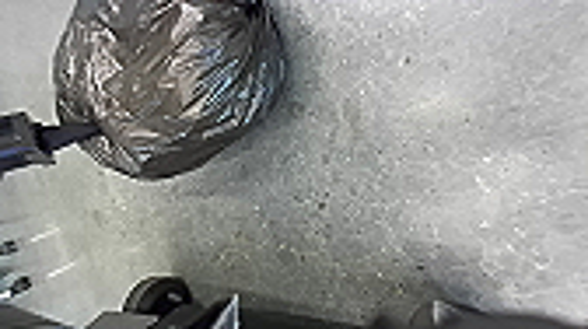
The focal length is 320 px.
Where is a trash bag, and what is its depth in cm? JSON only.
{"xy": [169, 75], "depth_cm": 33.7}
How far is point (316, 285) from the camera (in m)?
0.526
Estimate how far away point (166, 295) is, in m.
0.676
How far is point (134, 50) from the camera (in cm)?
34.8
